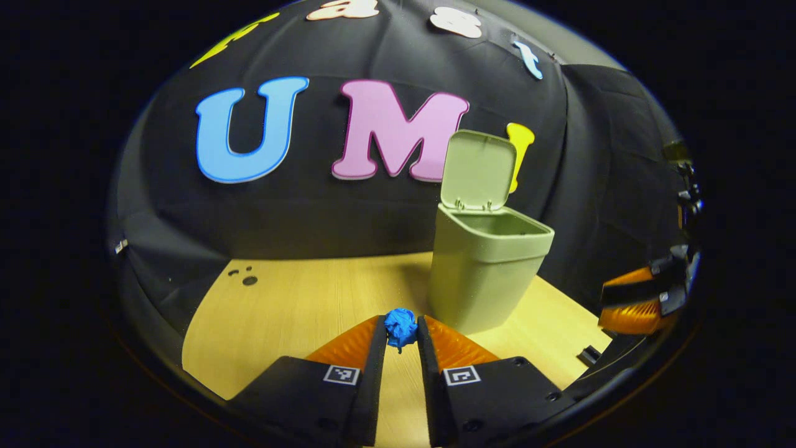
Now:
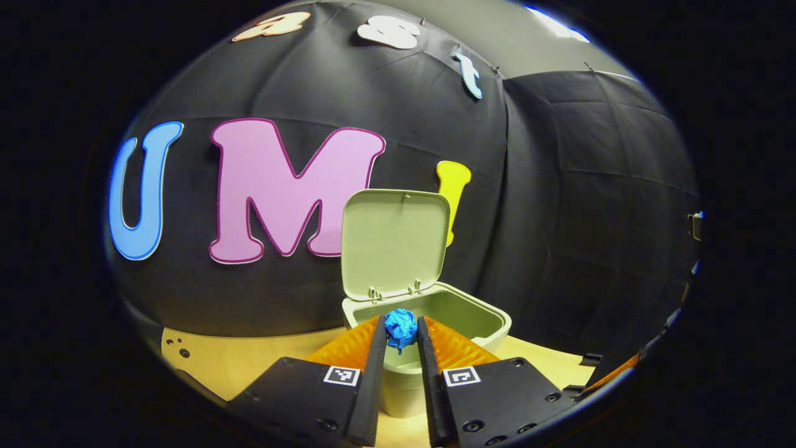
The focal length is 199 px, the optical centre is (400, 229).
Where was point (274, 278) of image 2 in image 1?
[378, 194]
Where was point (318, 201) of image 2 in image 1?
[421, 139]
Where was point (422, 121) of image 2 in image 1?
[495, 92]
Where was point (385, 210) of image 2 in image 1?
[474, 145]
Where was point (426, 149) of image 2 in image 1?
[499, 113]
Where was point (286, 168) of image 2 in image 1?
[400, 115]
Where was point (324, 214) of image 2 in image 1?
[424, 148]
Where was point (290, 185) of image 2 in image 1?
[402, 126]
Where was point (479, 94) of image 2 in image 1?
[539, 76]
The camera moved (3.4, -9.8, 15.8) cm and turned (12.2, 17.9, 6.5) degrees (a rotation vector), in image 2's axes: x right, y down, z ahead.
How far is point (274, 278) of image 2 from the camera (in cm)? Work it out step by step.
In image 1: (378, 194)
Lens distortion: too large to triangulate
Depth ≈ 33.8 cm
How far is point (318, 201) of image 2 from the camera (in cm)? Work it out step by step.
In image 1: (421, 139)
Lens distortion: too large to triangulate
Depth ≈ 35.8 cm
